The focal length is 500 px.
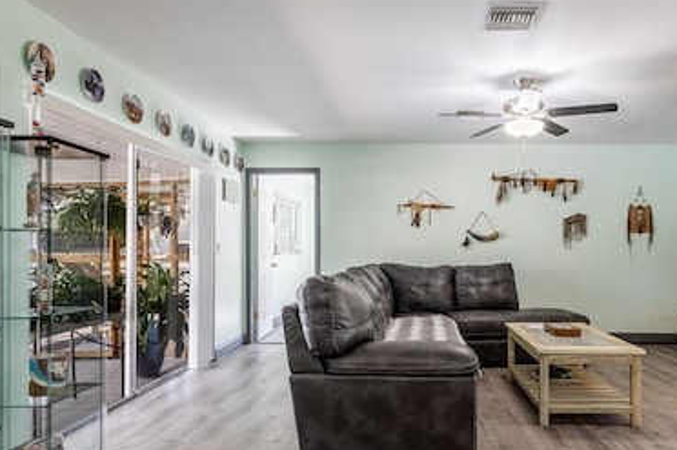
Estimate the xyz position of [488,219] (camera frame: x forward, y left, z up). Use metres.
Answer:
(5.82, -1.82, 0.06)

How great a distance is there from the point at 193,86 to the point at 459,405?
10.4 feet

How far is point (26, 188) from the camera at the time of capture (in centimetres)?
276

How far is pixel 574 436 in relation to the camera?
280 cm

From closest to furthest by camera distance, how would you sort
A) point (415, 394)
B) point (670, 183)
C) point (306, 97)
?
point (415, 394) < point (306, 97) < point (670, 183)

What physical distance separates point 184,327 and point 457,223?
3158 mm

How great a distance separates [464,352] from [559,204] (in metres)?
3.95

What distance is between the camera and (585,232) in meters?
5.65

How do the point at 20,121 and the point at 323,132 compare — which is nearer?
the point at 20,121

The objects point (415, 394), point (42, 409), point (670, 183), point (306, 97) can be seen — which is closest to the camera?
point (415, 394)

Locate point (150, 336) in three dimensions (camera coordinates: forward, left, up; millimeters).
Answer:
(4490, 1547, -951)

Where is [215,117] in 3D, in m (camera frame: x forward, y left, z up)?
(5.12, 1.13, 1.02)

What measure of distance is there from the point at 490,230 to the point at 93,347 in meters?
4.15

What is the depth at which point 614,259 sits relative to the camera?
5586mm

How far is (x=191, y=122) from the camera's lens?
482 cm

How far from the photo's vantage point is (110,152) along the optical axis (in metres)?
4.07

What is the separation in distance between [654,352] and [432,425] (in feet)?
13.1

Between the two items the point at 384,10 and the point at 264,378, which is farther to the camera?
the point at 264,378

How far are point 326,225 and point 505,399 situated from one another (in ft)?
10.3

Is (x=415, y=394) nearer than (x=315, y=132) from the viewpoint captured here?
Yes

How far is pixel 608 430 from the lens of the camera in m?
2.85

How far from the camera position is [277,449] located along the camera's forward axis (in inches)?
113

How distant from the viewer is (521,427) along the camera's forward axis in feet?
9.81
